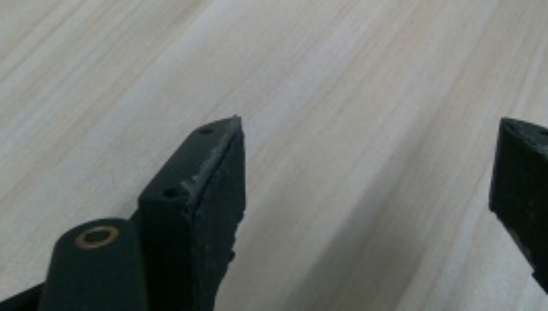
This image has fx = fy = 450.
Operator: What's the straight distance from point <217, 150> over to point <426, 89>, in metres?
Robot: 0.086 metres.
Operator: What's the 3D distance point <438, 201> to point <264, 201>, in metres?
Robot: 0.052 metres.
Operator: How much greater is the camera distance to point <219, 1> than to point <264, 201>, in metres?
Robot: 0.021 metres.
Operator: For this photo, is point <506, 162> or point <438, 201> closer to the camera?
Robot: Point <506, 162>.
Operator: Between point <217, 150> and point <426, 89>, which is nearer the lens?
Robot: Point <217, 150>.
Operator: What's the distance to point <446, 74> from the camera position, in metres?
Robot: 0.144 metres.
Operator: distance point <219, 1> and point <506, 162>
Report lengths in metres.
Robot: 0.110 metres.
